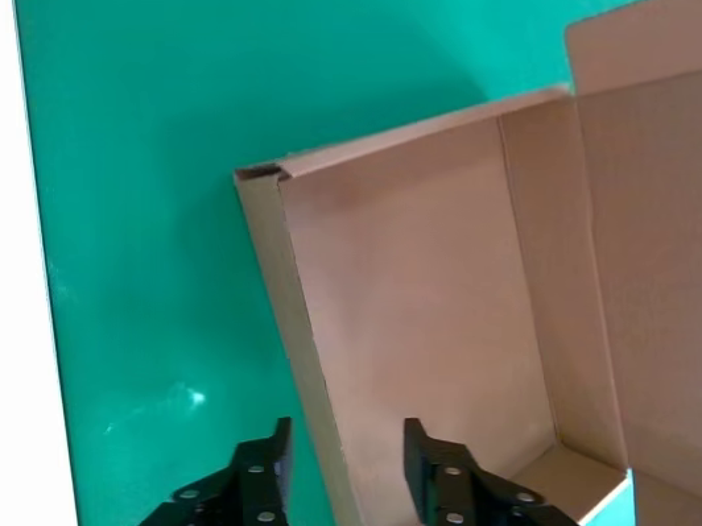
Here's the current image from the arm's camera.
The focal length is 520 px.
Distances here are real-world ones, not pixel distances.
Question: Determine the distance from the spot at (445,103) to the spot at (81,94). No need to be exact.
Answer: Roughly 19 cm.

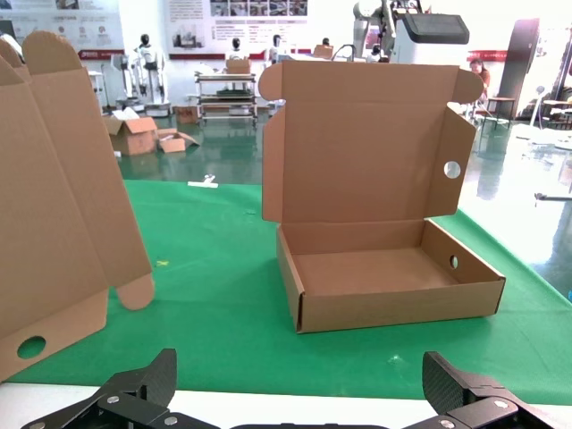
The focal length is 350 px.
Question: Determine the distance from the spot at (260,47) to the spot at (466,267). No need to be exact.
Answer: Roughly 504 cm.

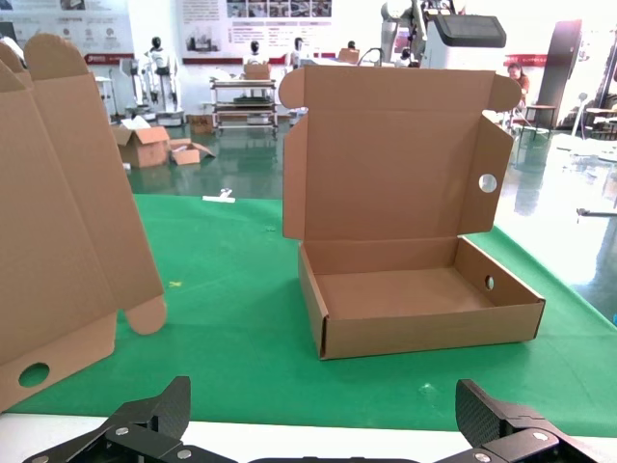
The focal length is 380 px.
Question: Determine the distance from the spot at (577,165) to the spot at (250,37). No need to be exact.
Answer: Roughly 399 cm.

